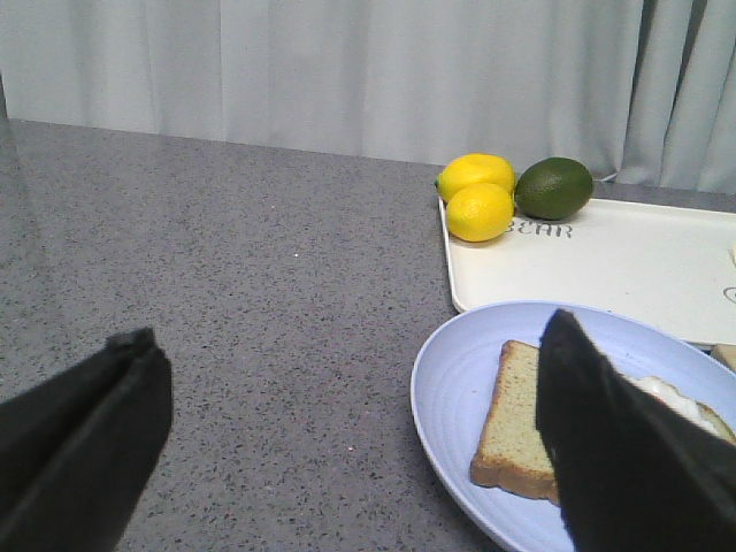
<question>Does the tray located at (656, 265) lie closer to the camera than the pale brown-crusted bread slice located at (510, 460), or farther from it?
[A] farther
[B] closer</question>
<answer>[A] farther</answer>
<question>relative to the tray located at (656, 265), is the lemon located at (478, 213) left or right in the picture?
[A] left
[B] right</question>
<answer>[A] left</answer>
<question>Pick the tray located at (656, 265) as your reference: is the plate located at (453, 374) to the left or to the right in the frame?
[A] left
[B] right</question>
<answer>[A] left</answer>
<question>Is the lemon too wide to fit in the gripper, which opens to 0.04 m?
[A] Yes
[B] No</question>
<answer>[A] Yes</answer>
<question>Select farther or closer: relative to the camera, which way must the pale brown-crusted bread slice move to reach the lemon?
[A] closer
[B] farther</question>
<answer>[B] farther</answer>
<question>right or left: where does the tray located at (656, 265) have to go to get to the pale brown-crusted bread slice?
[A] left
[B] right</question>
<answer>[A] left</answer>
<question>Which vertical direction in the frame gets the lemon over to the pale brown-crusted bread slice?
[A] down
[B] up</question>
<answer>[A] down</answer>
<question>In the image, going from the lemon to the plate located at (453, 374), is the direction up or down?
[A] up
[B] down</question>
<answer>[B] down</answer>
